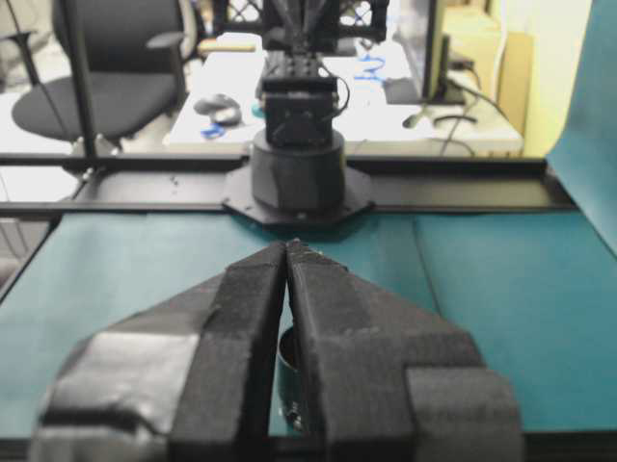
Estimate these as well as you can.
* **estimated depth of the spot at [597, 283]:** 0.55 metres
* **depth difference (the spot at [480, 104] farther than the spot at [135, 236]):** 0.54 metres
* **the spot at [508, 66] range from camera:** 1.84 metres
